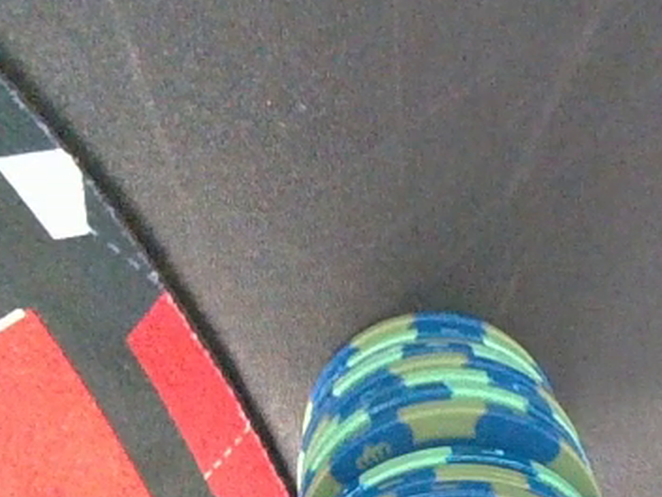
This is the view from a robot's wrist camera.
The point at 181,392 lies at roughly 4.4 inches from the camera.
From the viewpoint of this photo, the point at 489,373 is 3.7 inches away.
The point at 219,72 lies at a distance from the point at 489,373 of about 2.1 inches.
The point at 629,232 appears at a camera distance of 4.1 inches.
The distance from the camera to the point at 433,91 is 4.1 inches.
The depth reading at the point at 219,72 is 4.1 inches.
